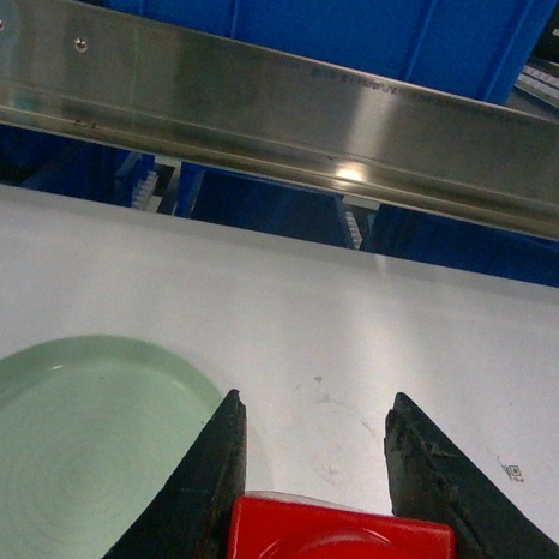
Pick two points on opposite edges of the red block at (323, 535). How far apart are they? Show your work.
Physical size ~ 3.2 cm
Edges: (230, 535), (454, 535)
Size in the image = 454 - 230 = 224 px
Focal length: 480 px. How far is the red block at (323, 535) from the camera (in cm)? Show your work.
Distance from the camera = focal length * physical size / size in the image = 480 * 3.2 / 224 = 6.9 cm
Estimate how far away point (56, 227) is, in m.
0.428
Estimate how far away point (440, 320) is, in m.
0.452
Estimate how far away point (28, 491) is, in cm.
26.5
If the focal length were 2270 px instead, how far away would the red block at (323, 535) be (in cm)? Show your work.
Distance from the camera = focal length * physical size / size in the image = 2270 * 3.2 / 224 = 32.4 cm
